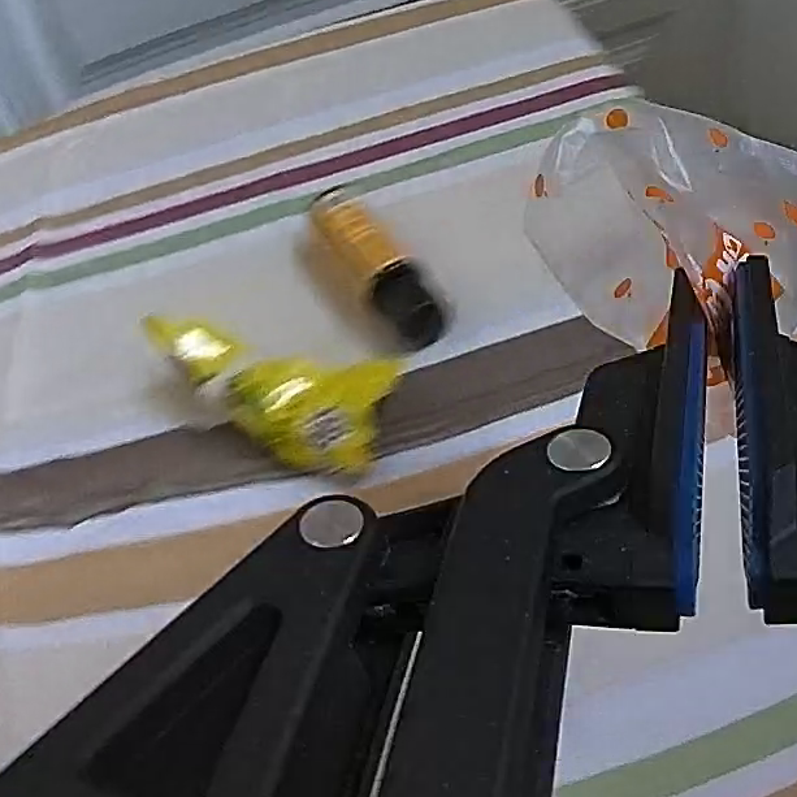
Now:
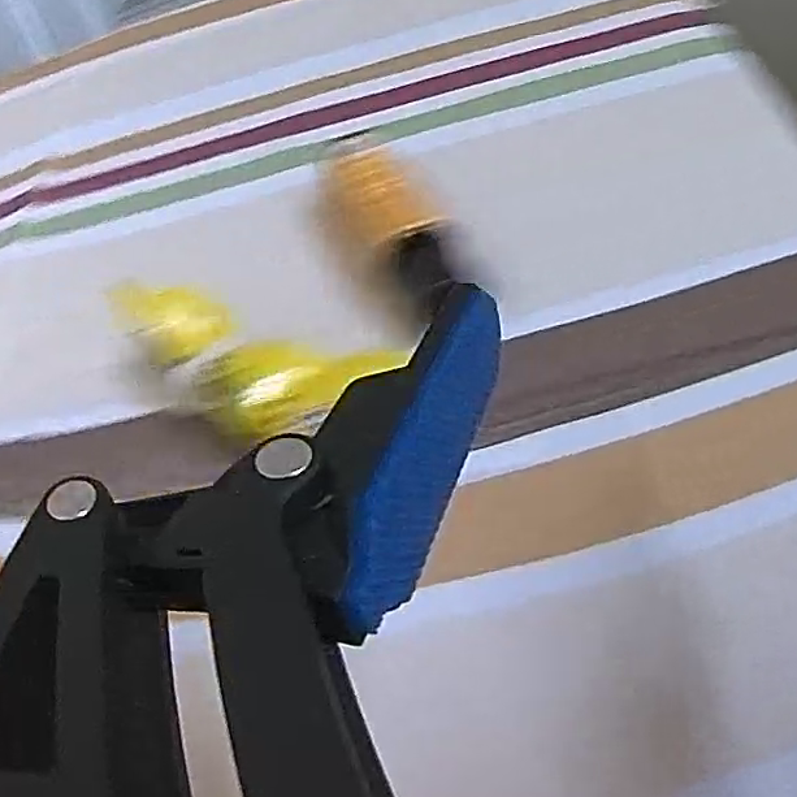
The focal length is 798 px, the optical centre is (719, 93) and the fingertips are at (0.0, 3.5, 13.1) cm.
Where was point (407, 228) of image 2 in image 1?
[387, 263]
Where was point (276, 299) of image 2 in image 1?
[276, 327]
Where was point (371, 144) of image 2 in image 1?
[344, 198]
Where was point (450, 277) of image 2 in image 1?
[430, 300]
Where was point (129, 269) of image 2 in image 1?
[142, 309]
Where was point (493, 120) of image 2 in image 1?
[450, 174]
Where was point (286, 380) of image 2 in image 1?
[296, 389]
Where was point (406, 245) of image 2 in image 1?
[386, 277]
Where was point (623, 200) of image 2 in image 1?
[563, 236]
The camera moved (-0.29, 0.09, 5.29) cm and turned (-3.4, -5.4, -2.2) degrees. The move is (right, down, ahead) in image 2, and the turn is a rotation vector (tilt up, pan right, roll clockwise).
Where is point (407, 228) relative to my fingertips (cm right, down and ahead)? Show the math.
In image 1: (387, 263)
Lens distortion: too large to triangulate
Depth by eye: about 19.9 cm
Right of the camera: about -8.3 cm
Down from the camera: about 3.6 cm
From the fingertips = (right, down, depth) - fingertips = (-8.3, 3.6, 19.9) - (0.0, 3.5, 13.1) = (-8.3, 0.1, 6.8) cm
Between the fingers? no
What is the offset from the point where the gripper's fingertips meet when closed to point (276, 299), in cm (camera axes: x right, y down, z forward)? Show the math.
In image 1: (276, 327)
Lens distortion: too large to triangulate
Depth by eye: about 20.3 cm
Right of the camera: about -13.0 cm
Down from the camera: about 6.1 cm
From the fingertips = (right, down, depth) - fingertips = (-13.0, 6.1, 20.3) - (0.0, 3.5, 13.1) = (-13.0, 2.6, 7.2) cm
Between the fingers? no
